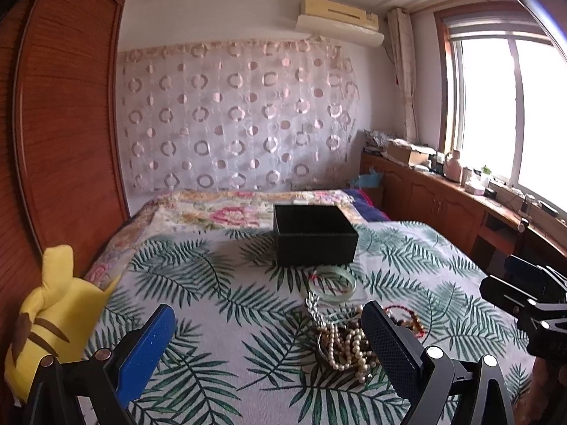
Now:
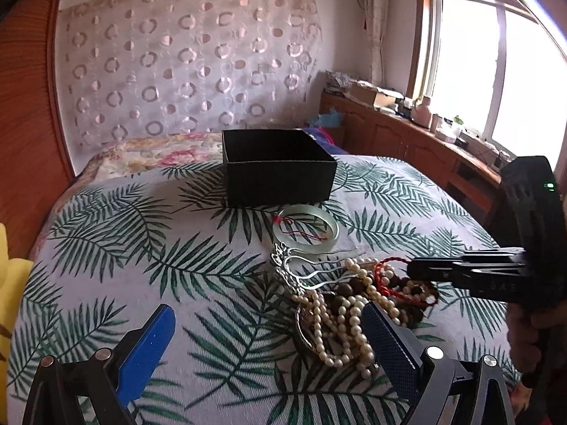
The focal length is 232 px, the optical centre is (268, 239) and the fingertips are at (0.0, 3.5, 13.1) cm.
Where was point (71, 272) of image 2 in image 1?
[154, 297]
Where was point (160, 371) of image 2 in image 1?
[223, 367]
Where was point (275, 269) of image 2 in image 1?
[307, 309]
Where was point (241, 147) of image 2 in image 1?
[288, 221]
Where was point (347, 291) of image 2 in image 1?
[355, 326]
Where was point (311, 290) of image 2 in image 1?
[330, 324]
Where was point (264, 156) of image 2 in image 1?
[306, 226]
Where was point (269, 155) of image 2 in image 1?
[309, 227]
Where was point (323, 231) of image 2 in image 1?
[345, 286]
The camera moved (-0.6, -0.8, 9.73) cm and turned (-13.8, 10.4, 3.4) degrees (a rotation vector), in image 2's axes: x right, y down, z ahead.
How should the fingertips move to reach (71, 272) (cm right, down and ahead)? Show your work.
Match in image 1: (154, 297)
Lens distortion: too large to triangulate
Depth by eye ≈ 17.4 cm
Right of the camera ≈ -20.5 cm
Down from the camera ≈ 3.4 cm
Offset = (right, down, depth) - fingertips = (-20.5, 3.4, 17.4) - (0.0, 3.5, 13.1) = (-20.5, -0.1, 4.3) cm
Would the fingertips close on that exact spot? no
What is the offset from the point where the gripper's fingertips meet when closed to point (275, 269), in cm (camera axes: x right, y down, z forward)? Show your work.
Match in image 1: (307, 309)
Lens distortion: too large to triangulate
Depth by eye ≈ 18.5 cm
Right of the camera = (x - centre x) · depth / focal length = (275 - 268) · 18.5 / 232 = 0.6 cm
Down from the camera = (y - centre y) · depth / focal length = (269 - 239) · 18.5 / 232 = 2.4 cm
Offset = (right, down, depth) - fingertips = (0.6, 2.4, 18.5) - (0.0, 3.5, 13.1) = (0.6, -1.1, 5.4) cm
Would the fingertips close on that exact spot? no
